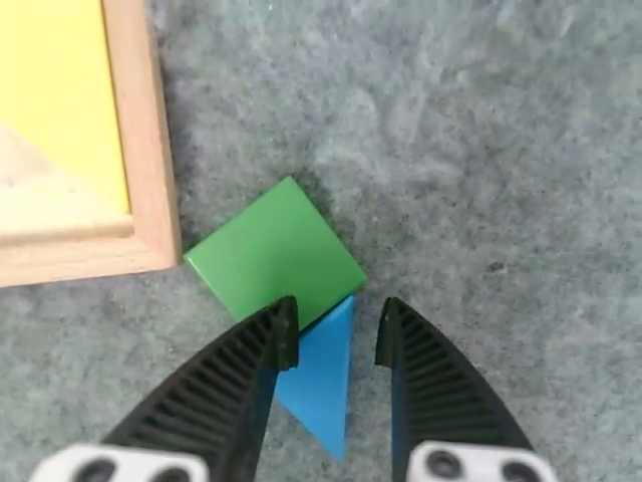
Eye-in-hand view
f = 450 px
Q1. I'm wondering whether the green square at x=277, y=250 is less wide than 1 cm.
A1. No

